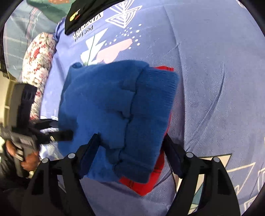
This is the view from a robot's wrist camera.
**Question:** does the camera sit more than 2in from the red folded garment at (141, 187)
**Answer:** yes

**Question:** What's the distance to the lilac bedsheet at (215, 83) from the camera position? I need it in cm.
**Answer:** I'd estimate 9.4cm.

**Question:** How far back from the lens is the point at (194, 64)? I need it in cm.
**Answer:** Estimated at 10.9cm.

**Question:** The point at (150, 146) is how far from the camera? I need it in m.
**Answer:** 0.086m or so.

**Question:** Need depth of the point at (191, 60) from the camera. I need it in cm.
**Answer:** I'd estimate 11.2cm.

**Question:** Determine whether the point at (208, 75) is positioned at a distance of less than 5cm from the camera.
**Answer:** no

